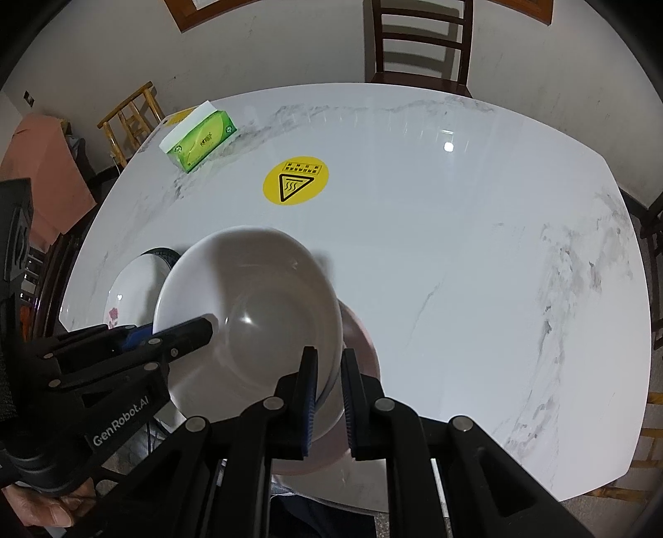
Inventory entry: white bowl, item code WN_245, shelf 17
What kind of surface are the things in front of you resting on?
A white, marble-patterned table
Give me the range from the camera to the pinkish plate located at [361, 347].
16.3 centimetres
Work out how far the surface at [218, 214] is from the camera's viewpoint.
34.3 centimetres
Estimate the camera's range to the surface at [190, 148].
36.7 centimetres
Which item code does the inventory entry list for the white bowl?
The item code listed for the white bowl is WN_245.
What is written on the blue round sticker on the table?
The round sticker on the table is yellow, not blue, and it shows a black triangular warning symbol with some small characters above it.
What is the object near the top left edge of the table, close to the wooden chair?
It is a green and white pack of tissues.
